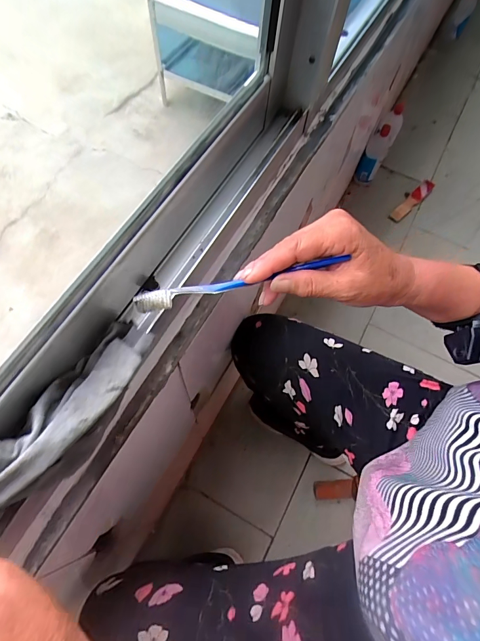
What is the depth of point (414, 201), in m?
1.23
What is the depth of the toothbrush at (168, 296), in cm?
30.1
